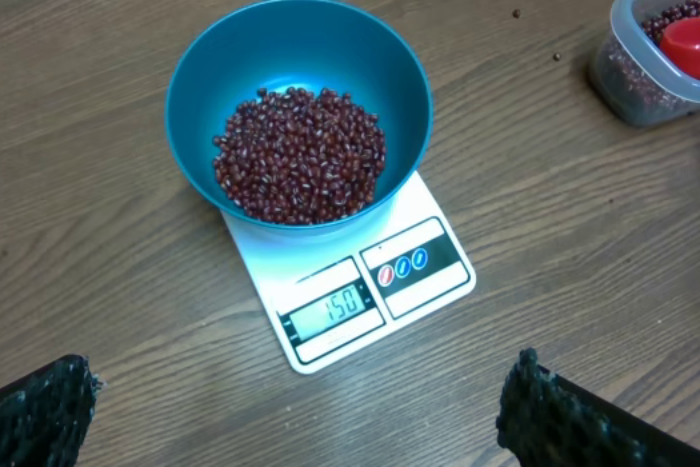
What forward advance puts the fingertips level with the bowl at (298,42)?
Still 28.2 centimeters.
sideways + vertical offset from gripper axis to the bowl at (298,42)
The sideways and vertical offset from the gripper's axis to the bowl at (298,42) is 0.5 centimeters left and 5.5 centimeters up.
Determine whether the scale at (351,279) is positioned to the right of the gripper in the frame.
Yes
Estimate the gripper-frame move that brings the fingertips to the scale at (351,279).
It's 3.4 centimeters right, 10.3 centimeters down and 20.0 centimeters forward.
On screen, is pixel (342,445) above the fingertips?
No.
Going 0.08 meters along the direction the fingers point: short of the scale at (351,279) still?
Yes
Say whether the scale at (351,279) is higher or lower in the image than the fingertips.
In the image, the scale at (351,279) appears higher than the fingertips.
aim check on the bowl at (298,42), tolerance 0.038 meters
No
